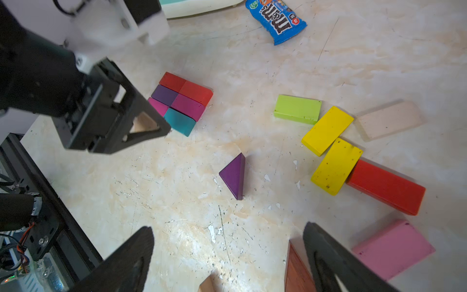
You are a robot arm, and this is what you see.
Prompt: The green block seen at <297, 109>: offset from the fingertips, in the hand frame? Report lengths in mm. Positive means left and up and forward.
Response: (-98, +20, +167)

Prompt: How much do the fingers need to go left or right to get in line with the purple triangle seen at <233, 177>? Report lengths in mm. Count left as positive.
Response: -7

Prompt: How much more must the gripper move forward for its fingers to be level with the purple triangle seen at <233, 177>? Report lengths in mm.
Response: 111

